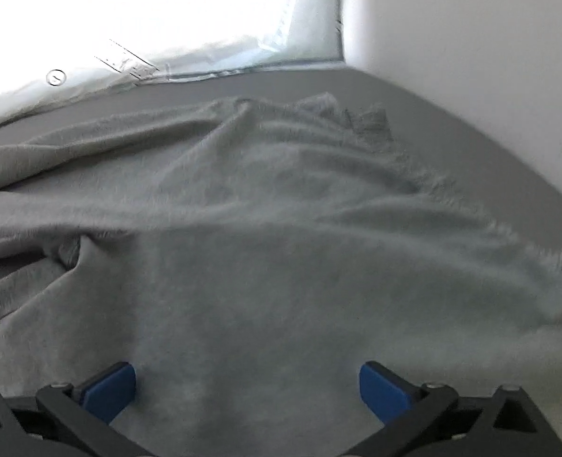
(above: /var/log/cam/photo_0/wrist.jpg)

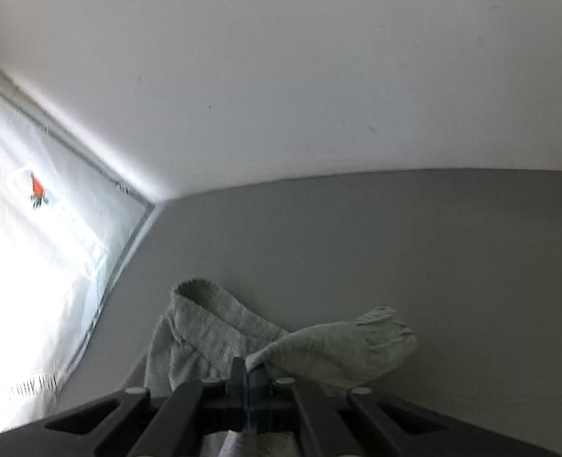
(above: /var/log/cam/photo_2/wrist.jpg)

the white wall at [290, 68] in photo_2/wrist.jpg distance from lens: 11 inches
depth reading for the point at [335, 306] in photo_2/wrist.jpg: 11 inches
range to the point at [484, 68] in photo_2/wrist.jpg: 8 inches
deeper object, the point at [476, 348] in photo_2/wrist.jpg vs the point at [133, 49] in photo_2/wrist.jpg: The point at [133, 49] in photo_2/wrist.jpg
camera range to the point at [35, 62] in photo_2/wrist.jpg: 15 inches
